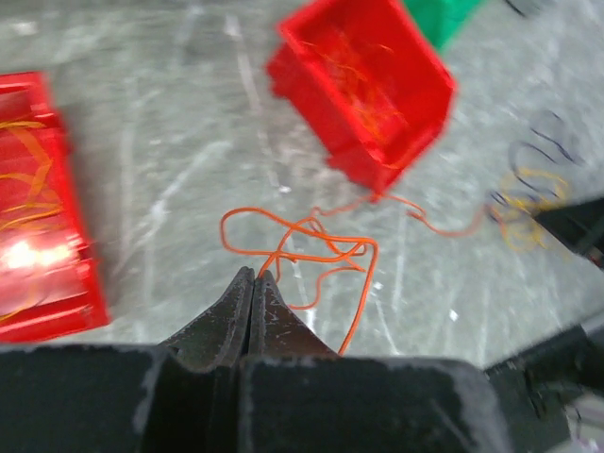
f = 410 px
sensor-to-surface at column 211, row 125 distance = 37.5 centimetres
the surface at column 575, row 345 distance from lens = 53.5 centimetres
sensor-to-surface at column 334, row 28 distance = 42.5 centimetres
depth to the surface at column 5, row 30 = 31.1 centimetres
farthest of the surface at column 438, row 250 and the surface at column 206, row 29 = The surface at column 438, row 250
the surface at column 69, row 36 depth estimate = 33.0 centimetres
